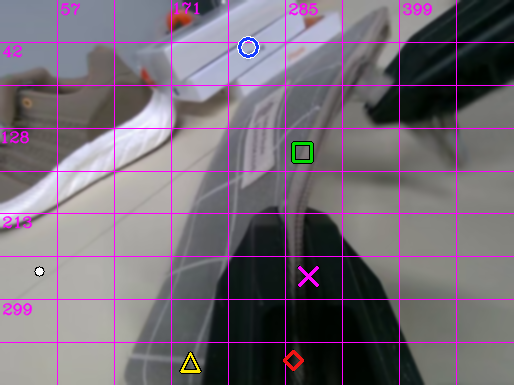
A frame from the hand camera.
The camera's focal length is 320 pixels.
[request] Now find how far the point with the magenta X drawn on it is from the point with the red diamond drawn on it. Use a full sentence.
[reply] The direct distance between the point with the red diamond drawn on it and the point with the magenta X drawn on it works out to 0.7 inches.
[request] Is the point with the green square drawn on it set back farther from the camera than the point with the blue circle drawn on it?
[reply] no
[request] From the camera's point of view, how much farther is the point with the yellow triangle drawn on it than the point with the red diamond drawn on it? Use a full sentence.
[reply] The depth gap between the point with the red diamond drawn on it and the farther point with the yellow triangle drawn on it is 1.3 inches.
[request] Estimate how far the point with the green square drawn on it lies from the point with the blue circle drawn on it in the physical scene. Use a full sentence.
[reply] Going straight from the point with the blue circle drawn on it to the point with the green square drawn on it covers 11.4 inches.
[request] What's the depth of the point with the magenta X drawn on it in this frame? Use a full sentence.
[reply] The point with the magenta X drawn on it lies at roughly 2.7 inches from the camera.
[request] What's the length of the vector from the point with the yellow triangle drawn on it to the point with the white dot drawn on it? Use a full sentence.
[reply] From the point with the yellow triangle drawn on it to the point with the white dot drawn on it it is 8.1 inches.
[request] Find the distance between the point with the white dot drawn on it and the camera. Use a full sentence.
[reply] The camera sees the point with the white dot drawn on it at a depth of 9.4 inches.
